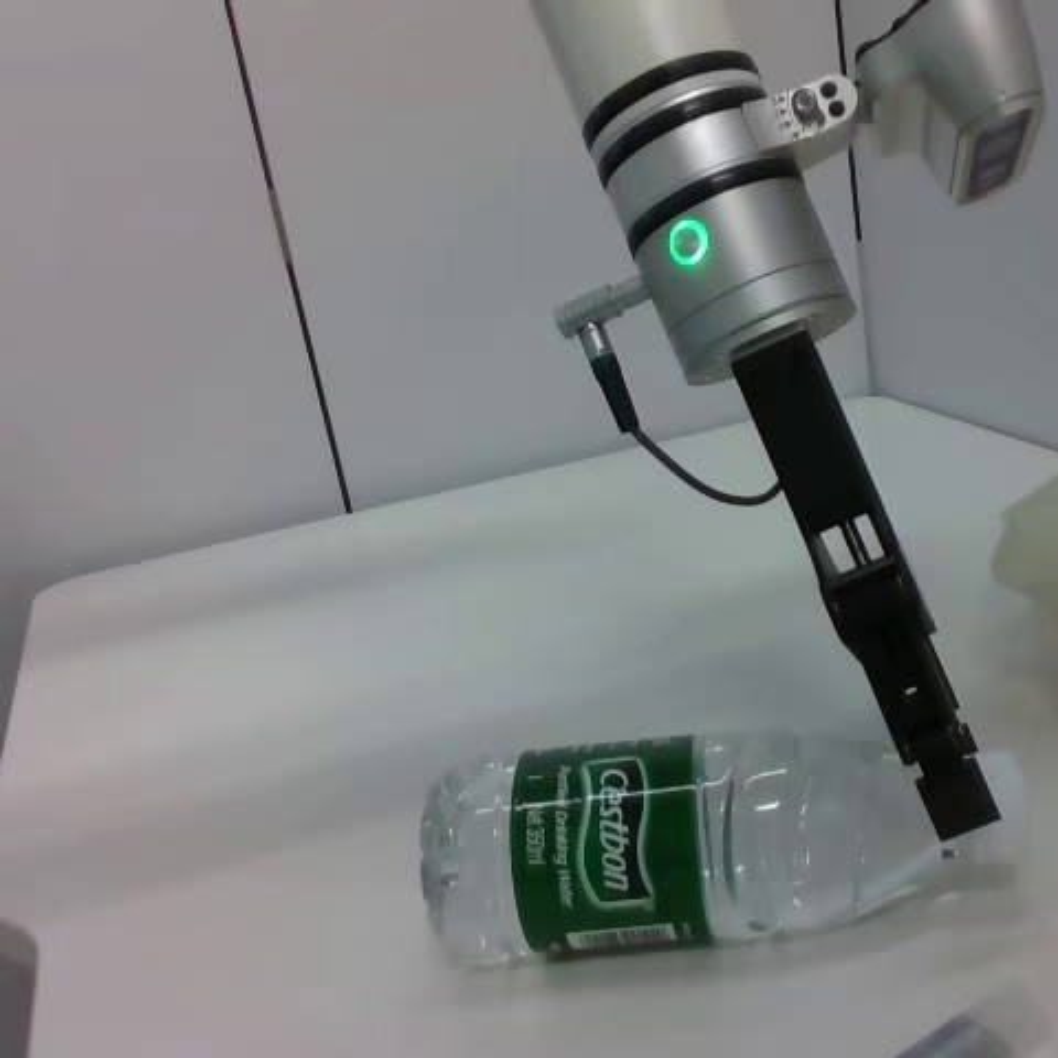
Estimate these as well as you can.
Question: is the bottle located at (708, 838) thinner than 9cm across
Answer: Yes

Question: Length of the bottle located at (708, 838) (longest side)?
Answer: Roughly 18.2cm

